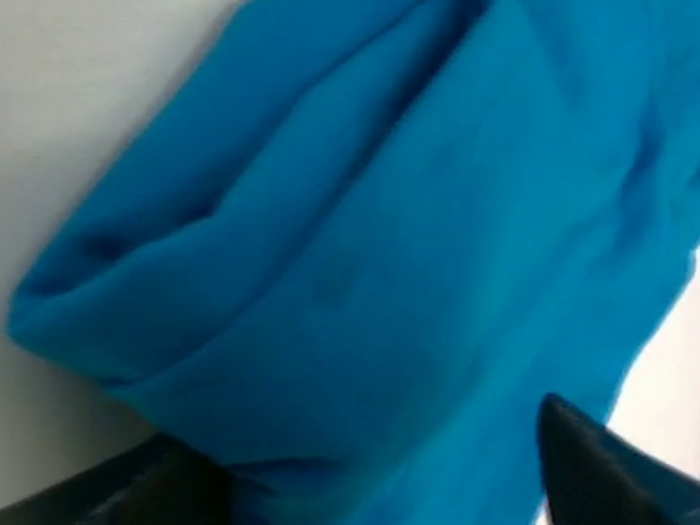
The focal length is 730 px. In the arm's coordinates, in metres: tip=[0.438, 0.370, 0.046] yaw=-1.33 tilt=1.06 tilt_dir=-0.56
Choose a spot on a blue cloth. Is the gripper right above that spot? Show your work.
Blue cloth: pixel (368, 148)
Spot straight below the gripper: (388, 403)
Gap right in the image ≈ -0.003 m
Gap up in the image ≈ 0.051 m
Image right, in the arm's axes = (cos(yaw), sin(yaw)) = (cos(-1.33), sin(-1.33)) = (0.238, -0.971)
Image up, in the arm's axes = (-sin(yaw), cos(yaw)) = (0.971, 0.238)
Move = gap right × image right + gap up × image up = -0.003 × (0.238, -0.971) + 0.051 × (0.971, 0.238) = (0.049, 0.015) m
Target = tip + move = (0.438, 0.370) + (0.049, 0.015) = (0.487, 0.385) m
Length of the move = √(0.049² + 0.015²) = 0.051 m
Lined up (within 0.02 m)? 0.051 ≥ 0.02, so no
